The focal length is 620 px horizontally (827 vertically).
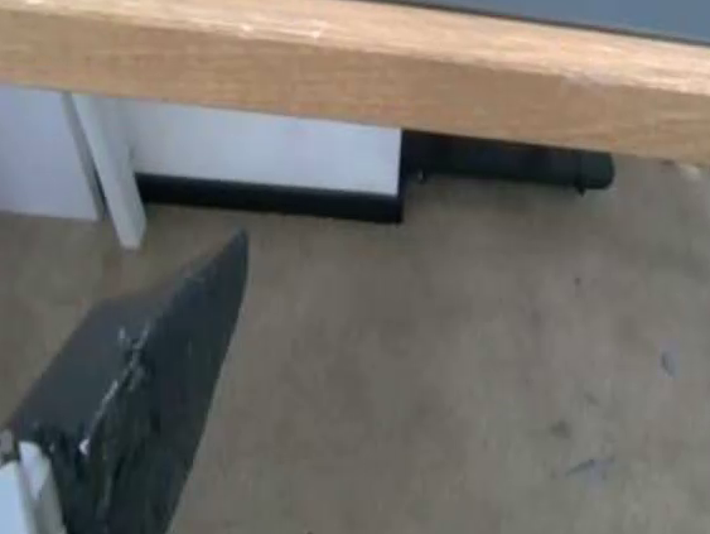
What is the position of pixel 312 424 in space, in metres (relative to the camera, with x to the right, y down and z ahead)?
(-0.061, 0.176, 0.934)

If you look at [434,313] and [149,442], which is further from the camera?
[434,313]

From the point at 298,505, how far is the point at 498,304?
43.1 cm

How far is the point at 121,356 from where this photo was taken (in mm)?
91

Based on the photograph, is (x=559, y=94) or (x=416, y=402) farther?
(x=416, y=402)

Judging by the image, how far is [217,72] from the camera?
0.20 m

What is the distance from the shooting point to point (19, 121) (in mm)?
1040

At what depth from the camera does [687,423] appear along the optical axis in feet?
3.08

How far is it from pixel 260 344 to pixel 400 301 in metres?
0.24

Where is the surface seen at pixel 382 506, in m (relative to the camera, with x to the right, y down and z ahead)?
(0.041, 0.253, 0.870)

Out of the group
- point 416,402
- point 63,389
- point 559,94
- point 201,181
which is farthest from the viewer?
point 201,181

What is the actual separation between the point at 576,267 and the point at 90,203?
88.0 centimetres

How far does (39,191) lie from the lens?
3.696 ft

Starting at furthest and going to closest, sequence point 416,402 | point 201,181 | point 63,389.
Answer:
point 201,181, point 416,402, point 63,389

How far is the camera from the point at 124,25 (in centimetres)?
19.6

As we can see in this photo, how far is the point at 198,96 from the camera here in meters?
0.21

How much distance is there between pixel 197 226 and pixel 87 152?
0.20 metres

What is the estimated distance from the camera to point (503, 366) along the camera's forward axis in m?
0.99

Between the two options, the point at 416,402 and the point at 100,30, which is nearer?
the point at 100,30

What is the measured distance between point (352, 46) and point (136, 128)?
983 millimetres

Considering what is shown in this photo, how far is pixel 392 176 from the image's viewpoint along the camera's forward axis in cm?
112.4

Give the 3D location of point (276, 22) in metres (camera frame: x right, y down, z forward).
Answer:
(-0.024, -0.057, 0.195)

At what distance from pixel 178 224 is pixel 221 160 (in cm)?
11.6
